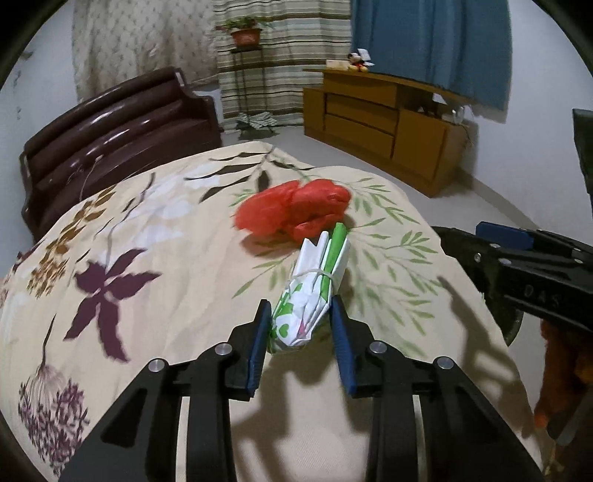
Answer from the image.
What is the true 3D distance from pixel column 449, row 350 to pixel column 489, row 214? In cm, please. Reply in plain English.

Going straight from pixel column 449, row 350 to pixel column 489, row 214 covers 160.0 centimeters.

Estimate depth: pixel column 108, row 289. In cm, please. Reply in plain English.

The distance from the camera to pixel column 108, row 289 is 15.3 centimeters.

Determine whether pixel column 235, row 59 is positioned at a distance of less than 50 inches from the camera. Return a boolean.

False

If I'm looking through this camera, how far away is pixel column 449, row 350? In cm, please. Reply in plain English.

Pixel column 449, row 350 lies at roughly 11.7 centimeters from the camera.

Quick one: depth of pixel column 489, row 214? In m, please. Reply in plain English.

In this image, the depth of pixel column 489, row 214 is roughly 1.142 meters.

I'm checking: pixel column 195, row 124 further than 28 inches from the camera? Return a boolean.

True

